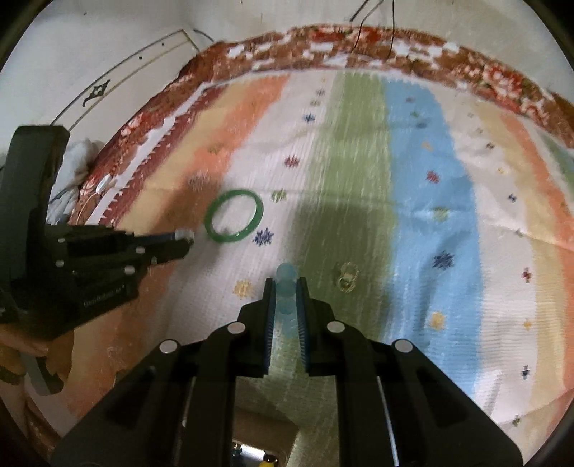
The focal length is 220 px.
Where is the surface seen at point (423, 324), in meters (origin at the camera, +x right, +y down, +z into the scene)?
(0.119, 0.081, 0.154)

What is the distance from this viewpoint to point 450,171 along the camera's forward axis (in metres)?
0.23

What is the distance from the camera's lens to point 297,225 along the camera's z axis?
0.23m

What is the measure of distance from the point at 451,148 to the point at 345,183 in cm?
19.7

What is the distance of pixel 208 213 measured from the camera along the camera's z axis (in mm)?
267

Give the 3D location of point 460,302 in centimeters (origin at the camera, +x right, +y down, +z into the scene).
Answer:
(16.4, 6.6, 15.3)

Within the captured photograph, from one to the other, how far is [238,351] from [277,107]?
0.42m

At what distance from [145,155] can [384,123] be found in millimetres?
489

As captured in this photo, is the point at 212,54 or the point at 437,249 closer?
the point at 437,249

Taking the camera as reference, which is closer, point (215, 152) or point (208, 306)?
point (208, 306)

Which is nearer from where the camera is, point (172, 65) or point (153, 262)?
point (153, 262)

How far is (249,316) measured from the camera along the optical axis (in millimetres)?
90

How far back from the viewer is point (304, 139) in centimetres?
30.6

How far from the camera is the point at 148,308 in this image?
20.4 centimetres

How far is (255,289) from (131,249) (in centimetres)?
11.9

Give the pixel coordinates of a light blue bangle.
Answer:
[287,287]

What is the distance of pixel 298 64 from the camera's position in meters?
0.50

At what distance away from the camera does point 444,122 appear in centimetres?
28.4
